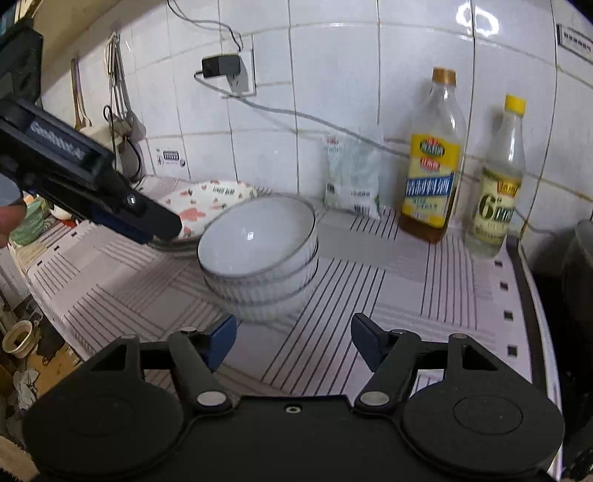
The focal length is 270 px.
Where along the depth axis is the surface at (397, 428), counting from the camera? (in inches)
About 1.8 inches from the camera.

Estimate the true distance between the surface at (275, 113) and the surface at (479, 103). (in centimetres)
The distance is about 35.9 centimetres.

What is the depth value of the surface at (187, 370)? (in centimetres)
It's 6.8 centimetres away.

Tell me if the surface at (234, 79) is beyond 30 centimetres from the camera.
yes

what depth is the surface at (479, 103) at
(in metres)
It's roughly 0.303 metres from the lens.

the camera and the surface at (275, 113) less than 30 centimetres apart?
no

